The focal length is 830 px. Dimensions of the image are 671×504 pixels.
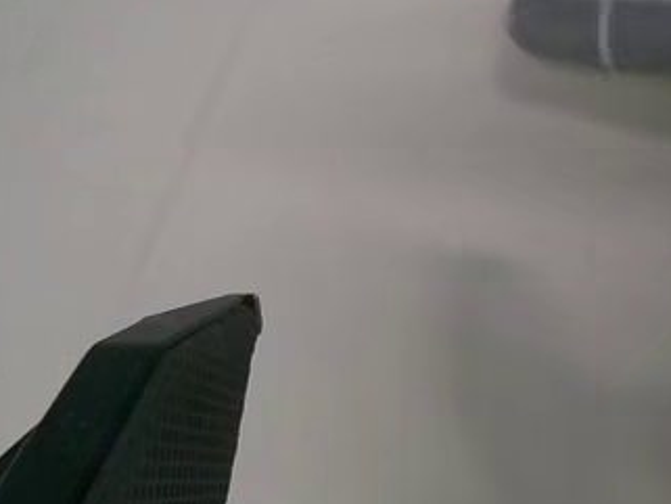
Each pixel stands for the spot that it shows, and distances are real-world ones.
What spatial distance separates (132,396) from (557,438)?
0.065 meters

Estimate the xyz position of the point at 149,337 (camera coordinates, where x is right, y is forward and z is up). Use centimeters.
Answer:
(-1.7, 8.0, -0.8)

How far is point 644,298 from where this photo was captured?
0.109 metres

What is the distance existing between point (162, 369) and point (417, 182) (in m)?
0.085

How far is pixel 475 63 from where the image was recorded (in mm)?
149

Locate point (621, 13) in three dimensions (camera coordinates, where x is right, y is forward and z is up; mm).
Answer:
(43, 118, 36)

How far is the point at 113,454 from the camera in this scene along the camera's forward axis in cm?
6.7

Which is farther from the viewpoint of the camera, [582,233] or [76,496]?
[582,233]

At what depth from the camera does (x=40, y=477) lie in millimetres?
65

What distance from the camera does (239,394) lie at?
99mm

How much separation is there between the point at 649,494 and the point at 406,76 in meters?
0.096

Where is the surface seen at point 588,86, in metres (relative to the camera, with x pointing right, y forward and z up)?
(0.040, 0.125, 0.026)

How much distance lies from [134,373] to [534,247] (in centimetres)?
7.2

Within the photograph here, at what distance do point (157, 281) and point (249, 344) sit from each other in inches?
5.00

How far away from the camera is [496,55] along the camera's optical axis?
14.5cm

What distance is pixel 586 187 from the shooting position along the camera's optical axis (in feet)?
0.398

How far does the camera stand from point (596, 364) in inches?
4.39

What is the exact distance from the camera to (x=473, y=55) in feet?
0.491

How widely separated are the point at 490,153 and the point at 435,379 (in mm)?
40
